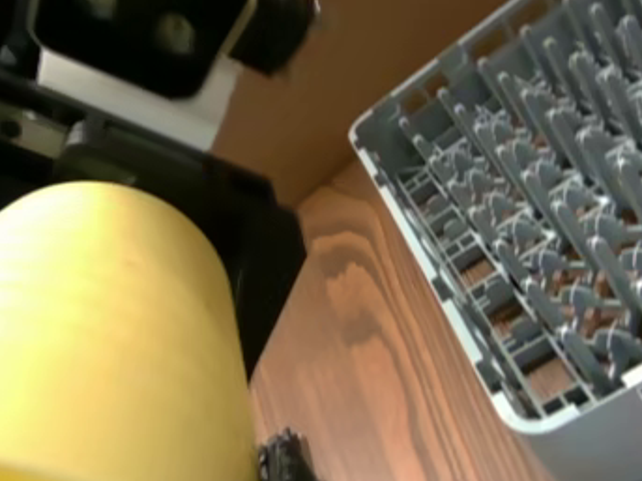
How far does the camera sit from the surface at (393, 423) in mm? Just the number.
561
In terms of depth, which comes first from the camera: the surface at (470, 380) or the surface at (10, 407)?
surface at (10, 407)
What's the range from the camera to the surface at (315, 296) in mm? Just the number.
759
